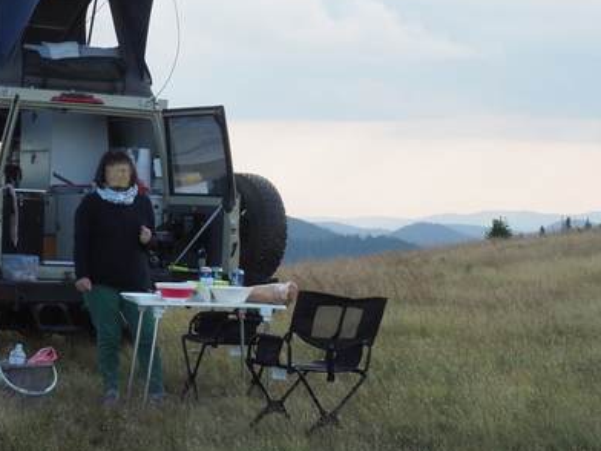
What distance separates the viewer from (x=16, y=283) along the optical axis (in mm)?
8168

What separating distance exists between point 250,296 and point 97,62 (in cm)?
296

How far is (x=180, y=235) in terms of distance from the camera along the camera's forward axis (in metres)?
9.23

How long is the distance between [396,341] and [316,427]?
3617mm

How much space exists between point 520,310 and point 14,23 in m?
6.17

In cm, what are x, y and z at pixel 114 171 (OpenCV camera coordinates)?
(-122, -36, 734)

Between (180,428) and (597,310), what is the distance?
634cm

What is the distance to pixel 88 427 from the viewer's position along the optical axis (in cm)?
653

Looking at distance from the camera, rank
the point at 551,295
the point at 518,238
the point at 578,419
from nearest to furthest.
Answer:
1. the point at 578,419
2. the point at 551,295
3. the point at 518,238

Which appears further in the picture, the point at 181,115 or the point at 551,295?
the point at 551,295

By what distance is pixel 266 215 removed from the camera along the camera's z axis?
9.46m

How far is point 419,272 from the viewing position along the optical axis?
1853 cm

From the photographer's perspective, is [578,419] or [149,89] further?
[149,89]

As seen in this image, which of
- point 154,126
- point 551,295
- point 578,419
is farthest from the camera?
point 551,295

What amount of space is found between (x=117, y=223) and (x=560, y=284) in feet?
29.3

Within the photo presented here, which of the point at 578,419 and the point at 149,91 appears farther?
the point at 149,91

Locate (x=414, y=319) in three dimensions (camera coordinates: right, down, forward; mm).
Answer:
(1134, 936, 11142)

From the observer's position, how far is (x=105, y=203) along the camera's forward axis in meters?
7.30

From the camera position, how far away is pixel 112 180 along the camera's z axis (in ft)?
24.1

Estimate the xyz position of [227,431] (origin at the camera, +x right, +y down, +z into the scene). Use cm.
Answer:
(-40, 115, 622)

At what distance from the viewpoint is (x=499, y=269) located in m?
18.8

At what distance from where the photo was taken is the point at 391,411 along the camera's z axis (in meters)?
6.75

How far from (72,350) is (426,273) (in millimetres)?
9319
